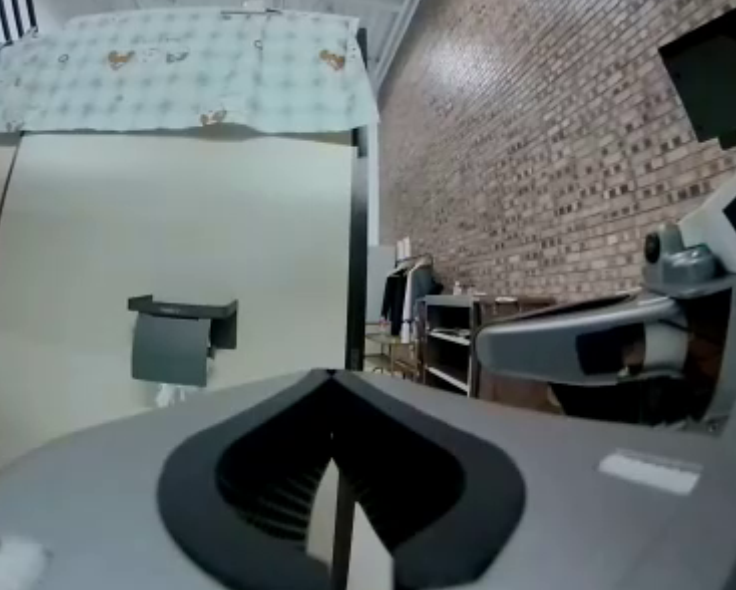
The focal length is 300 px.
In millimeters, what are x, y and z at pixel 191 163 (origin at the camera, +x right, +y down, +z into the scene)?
(-371, -265, 524)

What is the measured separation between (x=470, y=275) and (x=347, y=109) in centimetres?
237.8

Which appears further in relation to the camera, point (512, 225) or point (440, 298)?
point (440, 298)

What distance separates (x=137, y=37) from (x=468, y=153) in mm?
2780

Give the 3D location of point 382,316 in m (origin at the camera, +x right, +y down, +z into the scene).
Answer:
(0.172, 0.259, 3.775)

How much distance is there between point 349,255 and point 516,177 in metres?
2.03

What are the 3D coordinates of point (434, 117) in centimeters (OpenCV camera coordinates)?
(85.6, -207.8, 319.7)

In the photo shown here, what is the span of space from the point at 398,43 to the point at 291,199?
553.3 centimetres

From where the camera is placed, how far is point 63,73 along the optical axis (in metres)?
0.41

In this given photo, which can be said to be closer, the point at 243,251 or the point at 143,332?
the point at 143,332

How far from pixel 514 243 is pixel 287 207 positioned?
2042mm

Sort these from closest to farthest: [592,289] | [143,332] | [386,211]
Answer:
1. [143,332]
2. [592,289]
3. [386,211]

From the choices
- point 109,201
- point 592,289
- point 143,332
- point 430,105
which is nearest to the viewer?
point 143,332

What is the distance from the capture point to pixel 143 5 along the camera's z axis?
2714 millimetres

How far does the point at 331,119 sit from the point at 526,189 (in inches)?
75.57

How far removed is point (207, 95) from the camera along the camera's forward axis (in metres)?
0.51

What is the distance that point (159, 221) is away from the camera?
0.51 meters

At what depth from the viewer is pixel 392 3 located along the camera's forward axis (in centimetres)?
355.4

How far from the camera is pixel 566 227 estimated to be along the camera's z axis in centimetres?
169.7

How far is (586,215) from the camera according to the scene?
5.085 feet

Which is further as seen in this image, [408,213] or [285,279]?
[408,213]

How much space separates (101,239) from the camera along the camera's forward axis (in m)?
0.48

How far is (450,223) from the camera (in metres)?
3.04
